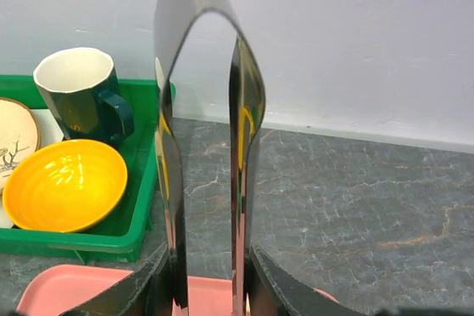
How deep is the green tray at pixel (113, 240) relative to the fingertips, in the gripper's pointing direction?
8.6 cm
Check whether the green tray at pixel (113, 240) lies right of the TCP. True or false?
False
